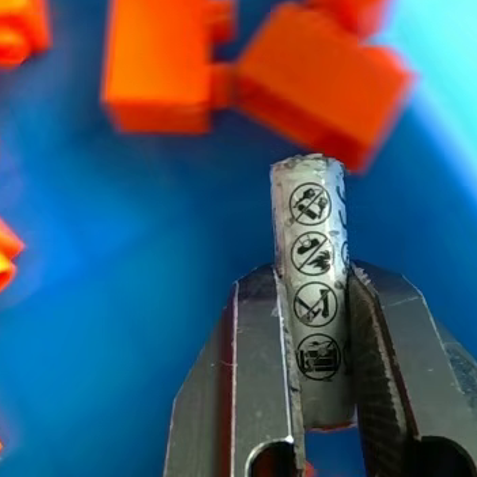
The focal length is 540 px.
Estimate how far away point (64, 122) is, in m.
0.12
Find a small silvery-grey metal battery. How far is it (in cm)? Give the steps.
Pixel: (305, 182)
Opposite edges: (306, 157), (322, 427)
Size in pixels = sqrt((322 - 306)^2 + (427 - 157)^2) = 270 px
Physical size: about 4.7 cm
Distance from the camera = focal length * physical size / size in pixels = 540 * 4.7 / 270 = 9.4 cm
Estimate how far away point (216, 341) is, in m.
0.07
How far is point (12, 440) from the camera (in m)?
0.11
